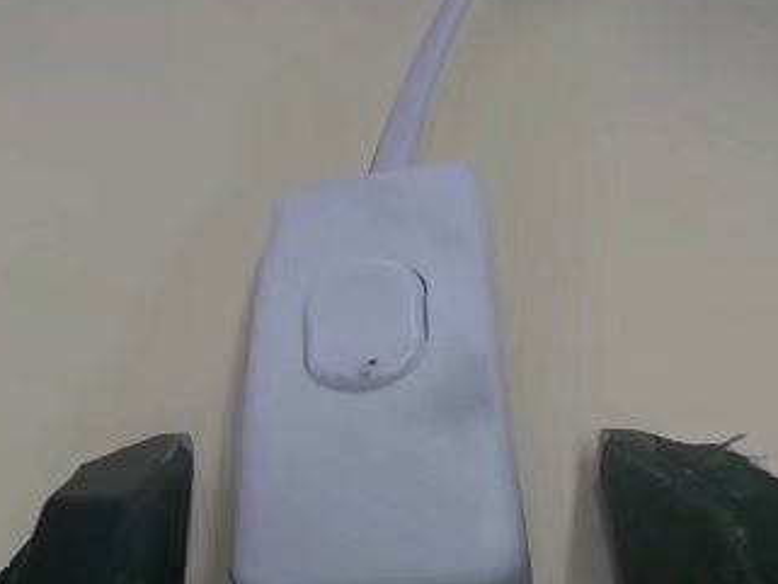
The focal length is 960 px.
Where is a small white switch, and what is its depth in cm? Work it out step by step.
Location: (364, 313)
Edges: (304, 325), (425, 325)
Apparent size = 425 − 304 = 121 px
Physical size ≈ 1.2 cm
Distance = focal length × physical size ÷ apparent size = 960 × 1.2 ÷ 121 = 9.5 cm
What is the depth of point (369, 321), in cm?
9.6
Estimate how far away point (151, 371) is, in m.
0.12
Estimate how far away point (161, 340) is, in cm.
12.1
